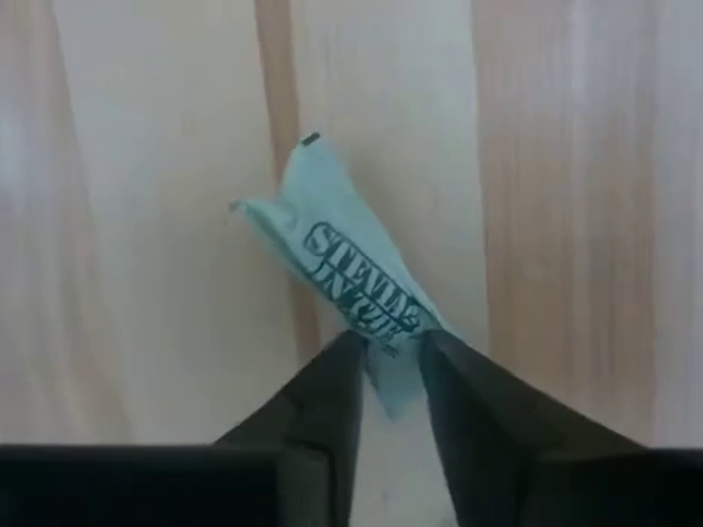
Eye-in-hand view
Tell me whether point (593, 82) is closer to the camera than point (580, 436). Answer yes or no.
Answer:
no
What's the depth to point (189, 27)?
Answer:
around 10 cm
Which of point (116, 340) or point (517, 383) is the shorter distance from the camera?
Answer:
point (517, 383)
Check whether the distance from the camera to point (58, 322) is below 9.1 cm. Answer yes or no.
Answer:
no
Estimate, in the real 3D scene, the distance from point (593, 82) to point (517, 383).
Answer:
around 6 cm
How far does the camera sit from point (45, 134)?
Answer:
around 11 cm
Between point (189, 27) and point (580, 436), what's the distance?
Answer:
around 10 cm
